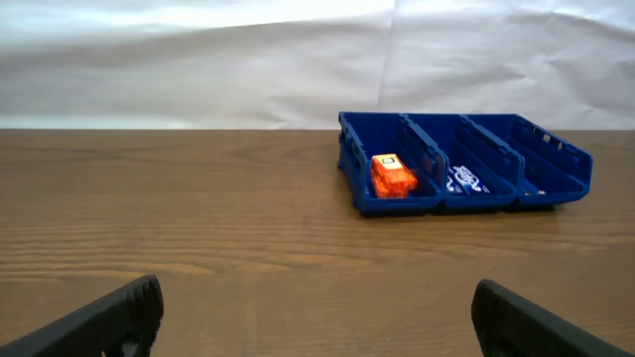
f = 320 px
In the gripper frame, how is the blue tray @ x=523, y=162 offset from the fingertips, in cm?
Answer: Right: 23.6 cm; down: 7.8 cm; forward: 29.6 cm.
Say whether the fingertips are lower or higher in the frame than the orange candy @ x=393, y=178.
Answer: Lower.
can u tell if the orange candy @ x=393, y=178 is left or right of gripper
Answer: Right.
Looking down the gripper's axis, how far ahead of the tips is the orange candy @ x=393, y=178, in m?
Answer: 0.291 m.
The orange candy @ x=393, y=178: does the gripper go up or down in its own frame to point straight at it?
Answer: Down.
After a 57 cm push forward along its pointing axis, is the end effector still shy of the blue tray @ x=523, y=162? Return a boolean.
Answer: False
